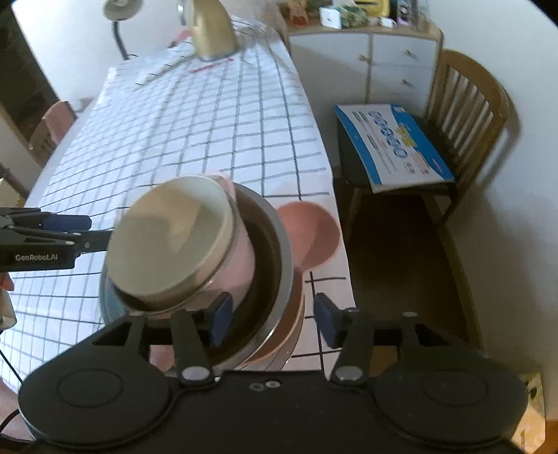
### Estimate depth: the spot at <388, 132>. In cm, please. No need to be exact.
about 78 cm

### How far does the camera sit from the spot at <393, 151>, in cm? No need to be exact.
about 73 cm

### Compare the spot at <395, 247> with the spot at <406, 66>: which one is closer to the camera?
the spot at <406, 66>

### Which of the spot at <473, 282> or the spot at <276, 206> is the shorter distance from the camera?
the spot at <276, 206>

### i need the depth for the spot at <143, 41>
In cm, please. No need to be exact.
about 84 cm

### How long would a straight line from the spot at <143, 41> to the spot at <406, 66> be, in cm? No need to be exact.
about 117 cm

